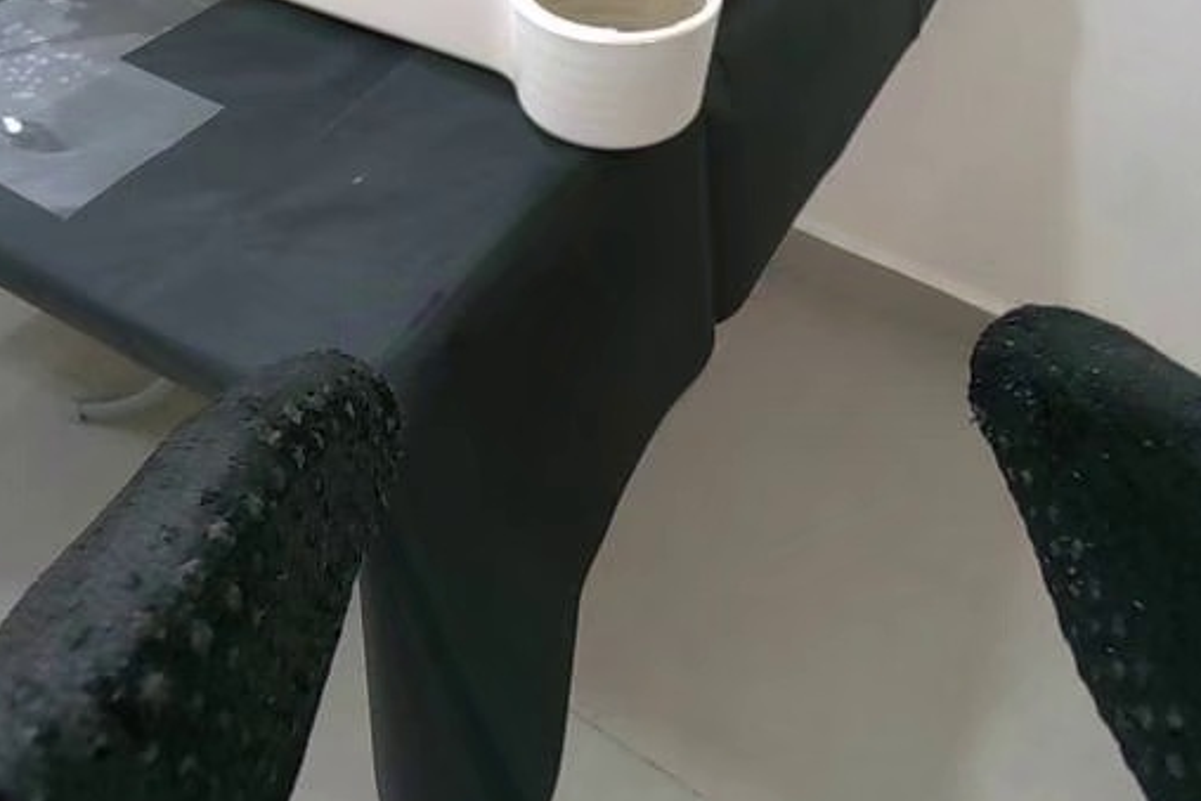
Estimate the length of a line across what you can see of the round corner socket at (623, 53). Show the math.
True size ~ 5.3 cm
Opposite edges: (517, 62), (713, 47)
Apparent size = sqrt((713 - 517)**2 + (62 - 47)**2) = 197 px
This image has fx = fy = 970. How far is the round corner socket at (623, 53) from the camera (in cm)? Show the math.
Distance = focal length * true size / apparent size = 970 * 5.3 / 197 = 26.1 cm
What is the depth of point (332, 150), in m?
0.263
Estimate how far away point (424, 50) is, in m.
0.295
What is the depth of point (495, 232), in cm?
24.1
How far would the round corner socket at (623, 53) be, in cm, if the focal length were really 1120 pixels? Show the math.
Distance = focal length * true size / apparent size = 1120 * 5.3 / 197 = 30.1 cm
